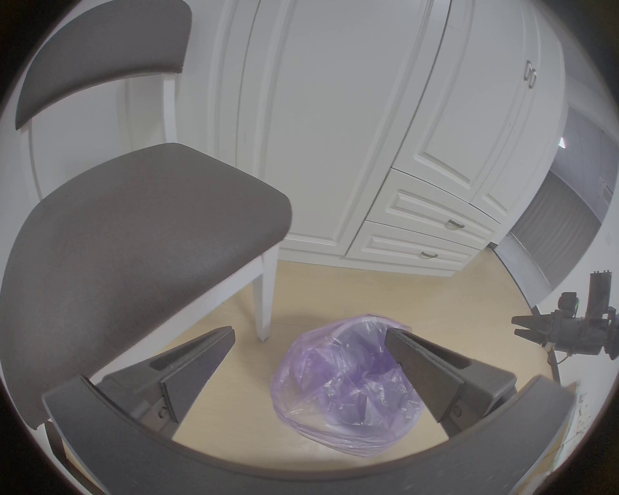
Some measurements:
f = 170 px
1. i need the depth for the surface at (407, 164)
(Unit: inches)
15.2 in.
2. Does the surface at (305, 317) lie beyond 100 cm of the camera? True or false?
False.
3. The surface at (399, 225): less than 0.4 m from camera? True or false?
False.
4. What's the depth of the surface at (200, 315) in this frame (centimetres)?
13.9 cm.
